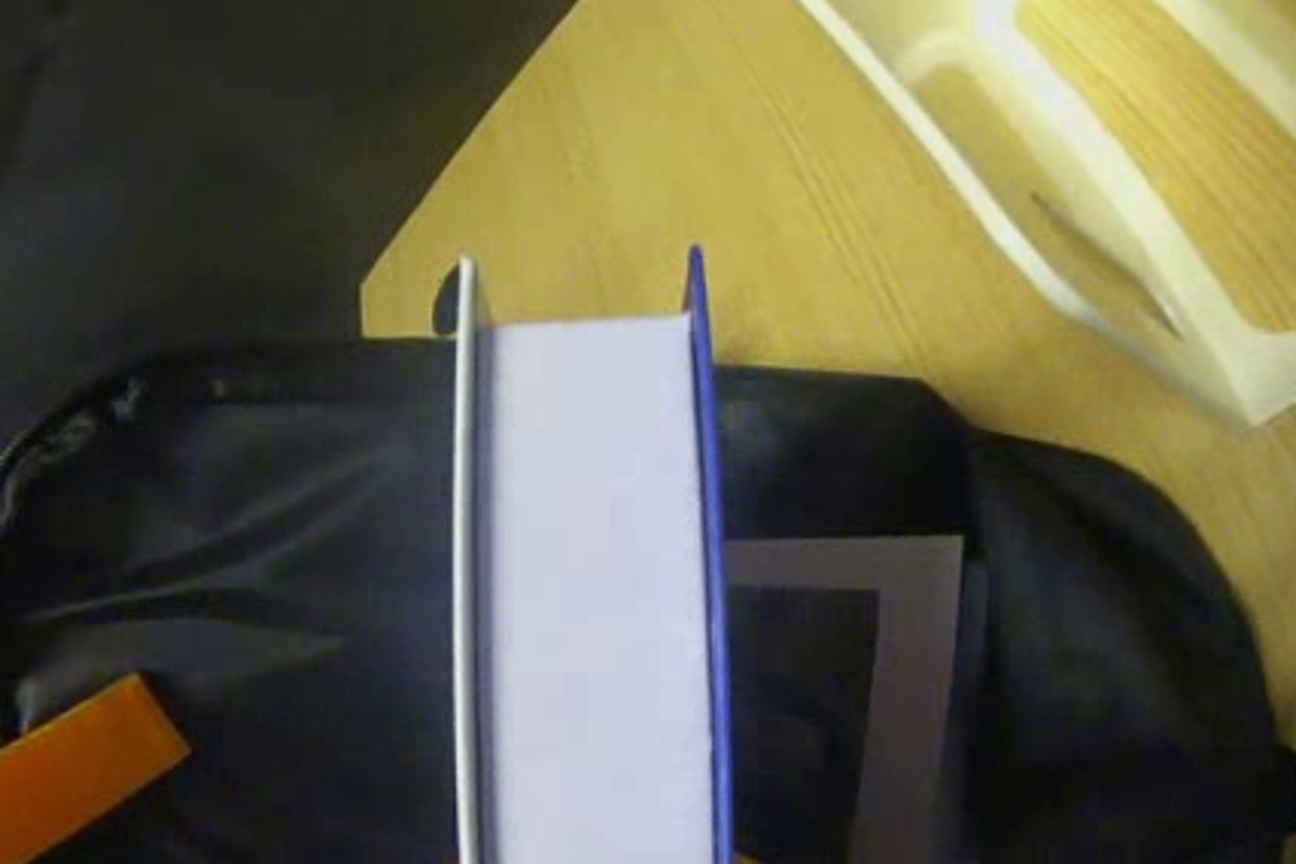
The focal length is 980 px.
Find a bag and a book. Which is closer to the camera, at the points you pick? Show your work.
Bag: at (260, 637), depth ≈ 20.5 cm
Book: at (594, 728), depth ≈ 11.7 cm
Depths: 11.7 < 20.5
Closer: book
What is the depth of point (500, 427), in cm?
12.9
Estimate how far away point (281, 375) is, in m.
0.201
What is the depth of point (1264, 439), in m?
0.214
